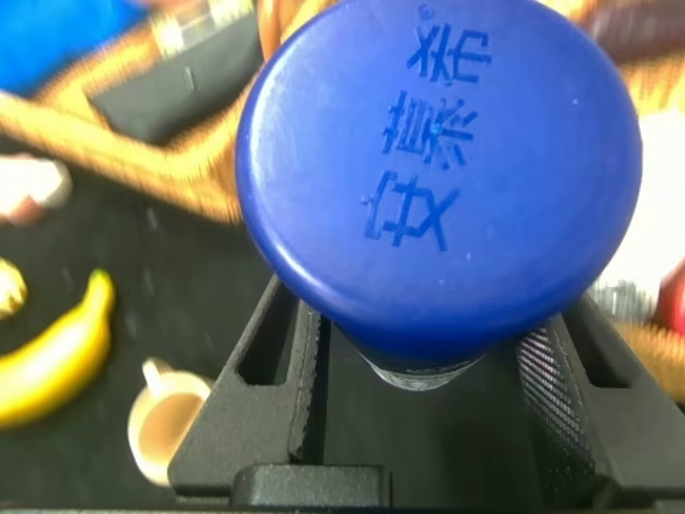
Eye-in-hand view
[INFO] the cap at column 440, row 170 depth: 66 mm
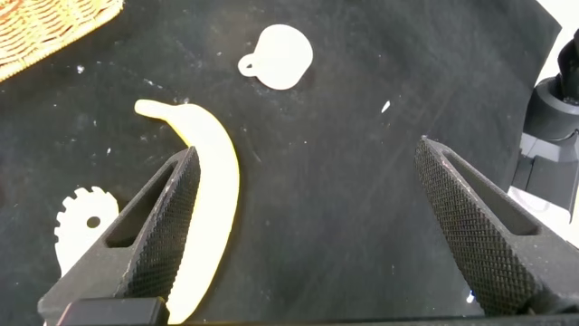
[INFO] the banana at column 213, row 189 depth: 231 mm
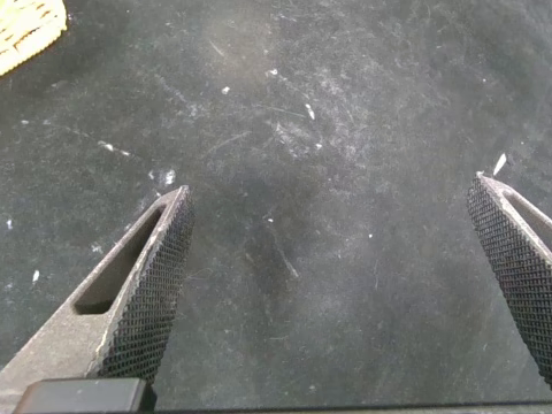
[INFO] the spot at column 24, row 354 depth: 72 mm
